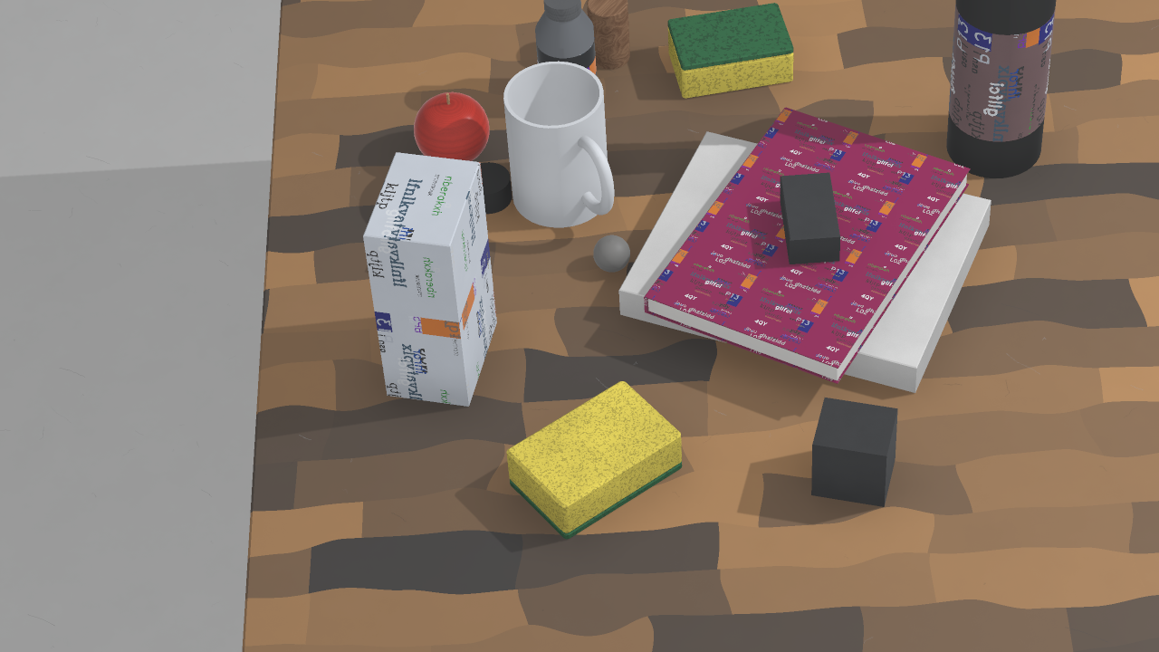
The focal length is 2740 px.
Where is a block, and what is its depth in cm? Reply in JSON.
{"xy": [854, 452], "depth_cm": 192.4}
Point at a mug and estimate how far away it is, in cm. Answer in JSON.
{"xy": [558, 144], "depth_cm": 210.6}
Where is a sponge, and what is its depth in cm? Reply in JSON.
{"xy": [594, 459], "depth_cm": 195.3}
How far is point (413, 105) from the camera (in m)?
2.28
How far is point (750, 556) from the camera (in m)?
1.93
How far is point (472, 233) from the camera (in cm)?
198.2
